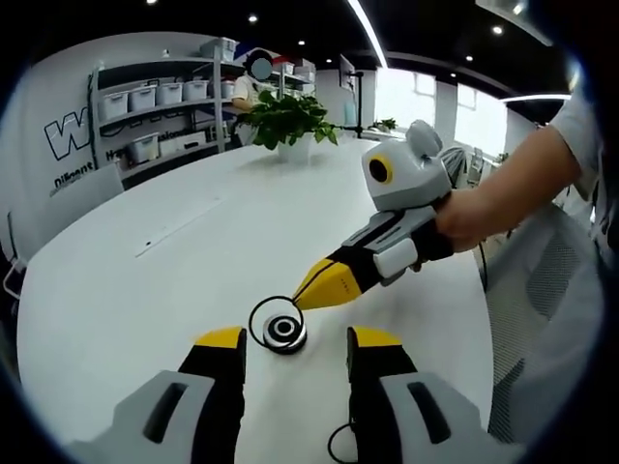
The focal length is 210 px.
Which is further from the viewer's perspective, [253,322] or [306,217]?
[306,217]

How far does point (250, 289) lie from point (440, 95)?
6.037 m

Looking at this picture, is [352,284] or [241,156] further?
[241,156]

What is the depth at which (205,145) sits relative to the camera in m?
2.059

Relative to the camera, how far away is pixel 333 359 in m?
0.171

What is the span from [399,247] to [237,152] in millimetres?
1161

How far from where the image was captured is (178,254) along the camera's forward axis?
29.9cm

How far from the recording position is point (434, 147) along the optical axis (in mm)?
142

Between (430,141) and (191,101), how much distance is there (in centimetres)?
234.3

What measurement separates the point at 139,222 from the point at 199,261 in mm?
286

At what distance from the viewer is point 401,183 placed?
15.8 cm

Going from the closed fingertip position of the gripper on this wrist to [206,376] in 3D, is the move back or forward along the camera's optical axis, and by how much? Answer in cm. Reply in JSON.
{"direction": "back", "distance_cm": 5.7}

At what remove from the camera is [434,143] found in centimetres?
14.1

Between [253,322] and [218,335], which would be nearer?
[218,335]

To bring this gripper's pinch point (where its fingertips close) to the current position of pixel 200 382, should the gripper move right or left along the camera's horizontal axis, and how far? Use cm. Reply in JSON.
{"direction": "left", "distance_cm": 4.1}

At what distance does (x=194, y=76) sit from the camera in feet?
5.973

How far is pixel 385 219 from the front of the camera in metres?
0.189

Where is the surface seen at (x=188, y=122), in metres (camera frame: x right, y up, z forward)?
(-1.630, 1.572, 2.173)

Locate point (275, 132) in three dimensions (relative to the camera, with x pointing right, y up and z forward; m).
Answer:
(-0.116, 0.391, 0.703)

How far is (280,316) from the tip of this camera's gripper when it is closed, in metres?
0.086

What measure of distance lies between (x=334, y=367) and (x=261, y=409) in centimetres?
7.9

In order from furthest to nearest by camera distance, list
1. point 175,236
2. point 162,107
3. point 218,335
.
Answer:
1. point 162,107
2. point 175,236
3. point 218,335

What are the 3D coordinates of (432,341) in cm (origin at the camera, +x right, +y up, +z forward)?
(14.3, -11.9, 17.5)

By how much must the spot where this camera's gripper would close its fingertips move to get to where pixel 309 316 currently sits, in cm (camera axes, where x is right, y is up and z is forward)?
(0.0, -3.1, 10.0)

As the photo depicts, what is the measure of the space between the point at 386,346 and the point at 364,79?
6042 mm

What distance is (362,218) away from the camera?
1.314 ft

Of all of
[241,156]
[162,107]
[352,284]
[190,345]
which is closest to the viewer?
[352,284]
